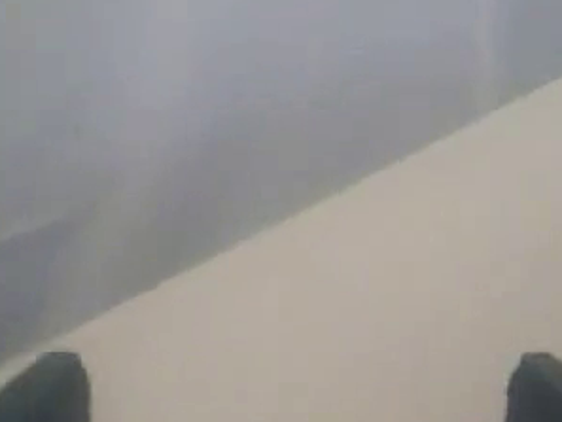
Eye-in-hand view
<question>Say how far point (84,301) is from point (144,254). I need it in metres.</question>
<answer>It comes to 0.066 m.</answer>
<question>Quick one: depth of point (309,48), in metres?</question>
<answer>0.856 m or so.</answer>
<question>Give the depth of point (84,301) relative to the camera. I need it in metres.</question>
<answer>I'd say 0.817 m.</answer>
<question>Which one is more in the foreground, point (419,352) or point (144,254)?</question>
<answer>Point (419,352).</answer>
<question>Give the depth of point (101,163) relative to the camera. I need it in metres.</question>
<answer>0.775 m from the camera.</answer>
<question>Which lies at a shorter distance from the camera: point (341,95) or point (279,229)?</question>
<answer>Point (279,229) is closest.</answer>
<question>Work out how far point (309,48) is from point (101,163). I need it in metres.</question>
<answer>I get 0.223 m.</answer>
